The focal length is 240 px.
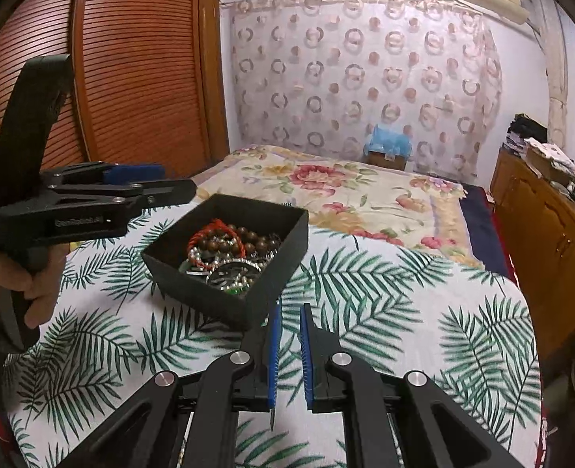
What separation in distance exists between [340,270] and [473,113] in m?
2.01

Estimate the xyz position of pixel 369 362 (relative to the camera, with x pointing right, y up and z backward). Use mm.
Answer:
(67, -104, -170)

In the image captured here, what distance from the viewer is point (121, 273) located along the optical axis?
267 mm

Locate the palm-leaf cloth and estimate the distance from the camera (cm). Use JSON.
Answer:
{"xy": [390, 292], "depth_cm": 22.9}

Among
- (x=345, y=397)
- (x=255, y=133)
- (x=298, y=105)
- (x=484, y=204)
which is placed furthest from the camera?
(x=255, y=133)

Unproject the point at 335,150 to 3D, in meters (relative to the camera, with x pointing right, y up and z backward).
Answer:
(0.419, 0.733, -2.020)

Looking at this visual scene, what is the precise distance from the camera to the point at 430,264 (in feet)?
0.83

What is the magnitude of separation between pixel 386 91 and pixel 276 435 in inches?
82.58

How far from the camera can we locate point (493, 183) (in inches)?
58.35

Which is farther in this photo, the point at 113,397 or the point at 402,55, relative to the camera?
the point at 402,55

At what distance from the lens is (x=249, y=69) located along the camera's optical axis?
1.83 metres

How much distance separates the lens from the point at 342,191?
1044mm

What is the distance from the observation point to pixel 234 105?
6.870ft

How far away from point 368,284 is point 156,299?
0.754ft

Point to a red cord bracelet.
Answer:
(212, 226)

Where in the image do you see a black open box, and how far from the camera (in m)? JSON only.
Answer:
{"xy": [288, 237], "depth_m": 0.217}

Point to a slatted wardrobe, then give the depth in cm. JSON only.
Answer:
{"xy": [134, 83], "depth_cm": 74.1}

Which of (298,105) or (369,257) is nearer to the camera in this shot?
(369,257)

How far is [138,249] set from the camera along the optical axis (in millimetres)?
307

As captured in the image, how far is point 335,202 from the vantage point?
958 mm

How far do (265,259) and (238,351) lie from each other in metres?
0.18
